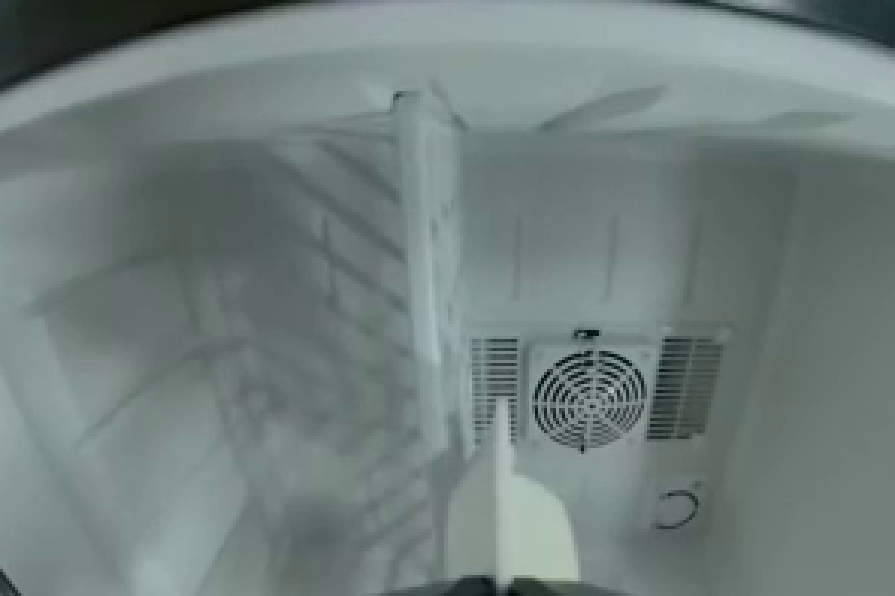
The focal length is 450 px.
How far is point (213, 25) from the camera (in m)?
0.05
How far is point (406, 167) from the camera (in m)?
0.09
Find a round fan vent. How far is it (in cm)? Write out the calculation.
Position in the image: (591, 388)
Edge pixels: (544, 433), (635, 364)
Size in pixels = √((635 − 544)² + (433 − 364)²) = 114 px
Physical size ≈ 8.2 cm
Depth = focal length × physical size ÷ size in pixels = 450 × 8.2 ÷ 114 = 32.4 cm
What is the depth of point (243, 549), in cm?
28.5
